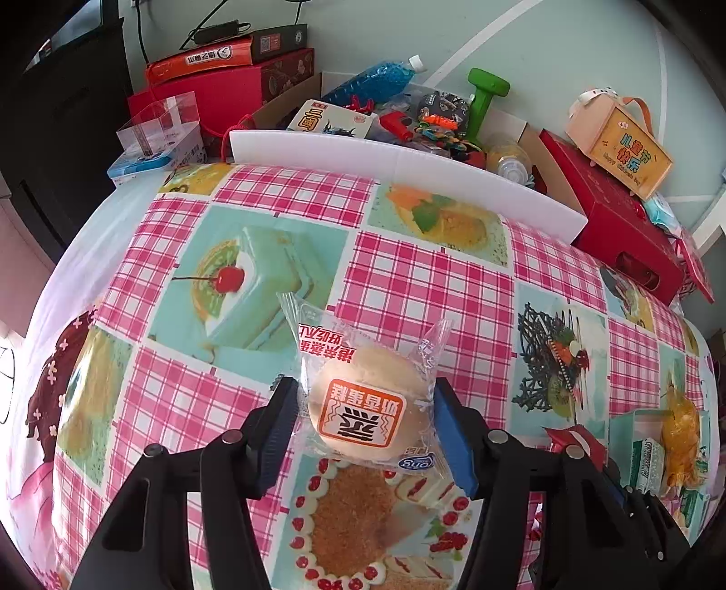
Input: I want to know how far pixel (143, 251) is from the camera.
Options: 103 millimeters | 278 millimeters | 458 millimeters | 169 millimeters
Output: 169 millimeters
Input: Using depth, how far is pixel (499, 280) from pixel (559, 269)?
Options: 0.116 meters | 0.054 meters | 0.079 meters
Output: 0.079 meters
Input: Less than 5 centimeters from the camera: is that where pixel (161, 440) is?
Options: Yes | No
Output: No
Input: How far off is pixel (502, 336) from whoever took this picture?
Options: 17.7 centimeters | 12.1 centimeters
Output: 17.7 centimeters
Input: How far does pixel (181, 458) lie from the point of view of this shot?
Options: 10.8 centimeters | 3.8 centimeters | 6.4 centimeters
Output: 6.4 centimeters
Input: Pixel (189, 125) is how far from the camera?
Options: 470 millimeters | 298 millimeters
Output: 298 millimeters
